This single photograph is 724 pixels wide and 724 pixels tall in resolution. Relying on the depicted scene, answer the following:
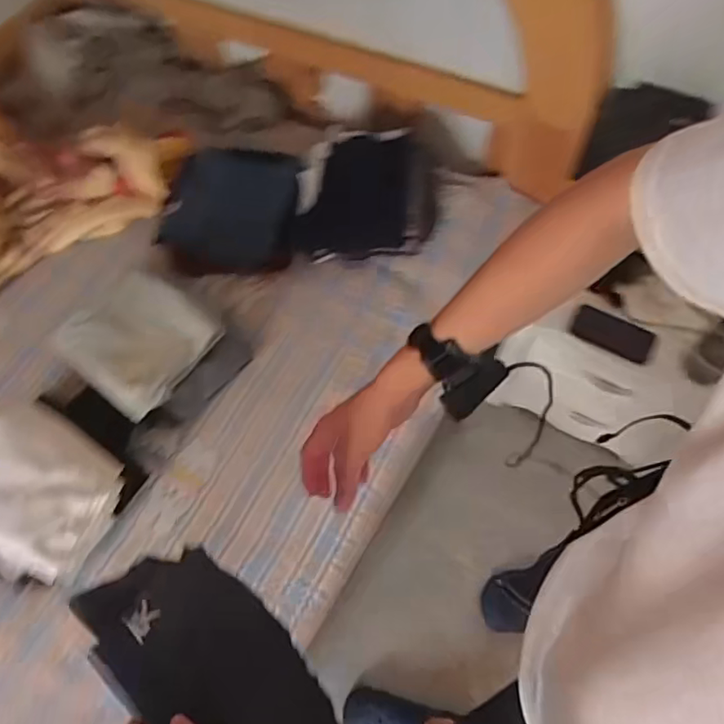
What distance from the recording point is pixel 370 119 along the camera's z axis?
135.7cm

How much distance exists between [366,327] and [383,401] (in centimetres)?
68.0

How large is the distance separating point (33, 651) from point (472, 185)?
1273 mm

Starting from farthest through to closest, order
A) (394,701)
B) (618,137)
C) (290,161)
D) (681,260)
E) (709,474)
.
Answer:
1. (290,161)
2. (394,701)
3. (618,137)
4. (681,260)
5. (709,474)

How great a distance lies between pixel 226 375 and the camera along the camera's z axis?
1.161 metres

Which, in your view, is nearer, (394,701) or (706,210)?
(706,210)

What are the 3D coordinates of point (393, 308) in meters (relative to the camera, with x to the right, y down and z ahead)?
(0.064, -0.116, 1.219)

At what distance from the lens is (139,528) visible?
1017 mm

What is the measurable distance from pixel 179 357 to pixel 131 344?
0.351ft

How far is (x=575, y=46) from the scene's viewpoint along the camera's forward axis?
44.05 inches

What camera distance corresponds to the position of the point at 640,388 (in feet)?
3.822

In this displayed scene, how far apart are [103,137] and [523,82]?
3.264ft

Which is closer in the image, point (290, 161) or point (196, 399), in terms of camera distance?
point (196, 399)

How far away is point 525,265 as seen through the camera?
0.467 m

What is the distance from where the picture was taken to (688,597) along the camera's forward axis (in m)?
0.292

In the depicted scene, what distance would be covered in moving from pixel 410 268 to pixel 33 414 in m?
0.815

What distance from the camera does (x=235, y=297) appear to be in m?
1.275

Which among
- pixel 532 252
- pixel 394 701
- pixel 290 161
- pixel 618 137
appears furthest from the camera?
pixel 290 161

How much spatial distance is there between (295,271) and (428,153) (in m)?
0.410

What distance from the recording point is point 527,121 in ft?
4.184

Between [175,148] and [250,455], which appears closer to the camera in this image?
[250,455]

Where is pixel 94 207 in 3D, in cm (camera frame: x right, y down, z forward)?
(-66.3, -38.1, 134.4)

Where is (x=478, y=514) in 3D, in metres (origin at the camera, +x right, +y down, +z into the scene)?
(0.278, 0.368, 1.393)
